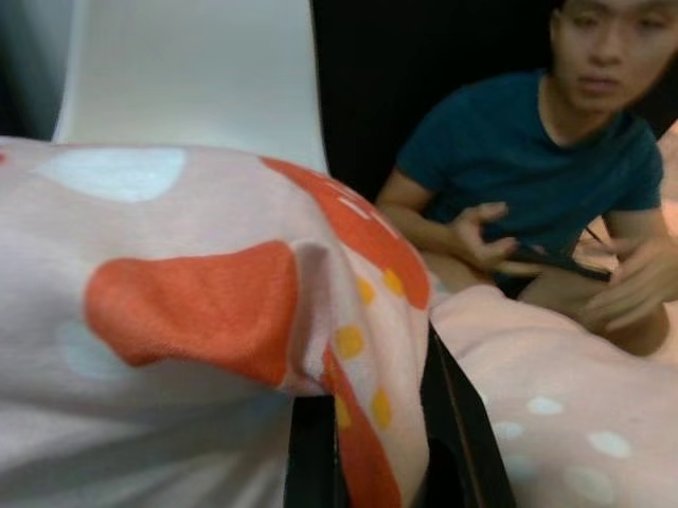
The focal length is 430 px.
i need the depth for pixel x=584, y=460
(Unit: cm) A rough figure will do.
about 9 centimeters

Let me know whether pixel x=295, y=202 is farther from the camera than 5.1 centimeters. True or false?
true

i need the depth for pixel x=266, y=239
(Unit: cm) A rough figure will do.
about 6 centimeters

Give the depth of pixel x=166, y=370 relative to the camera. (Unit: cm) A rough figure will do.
about 6 centimeters

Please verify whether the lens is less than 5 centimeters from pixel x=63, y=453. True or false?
false

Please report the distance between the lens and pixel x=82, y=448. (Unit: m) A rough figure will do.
about 0.07 meters

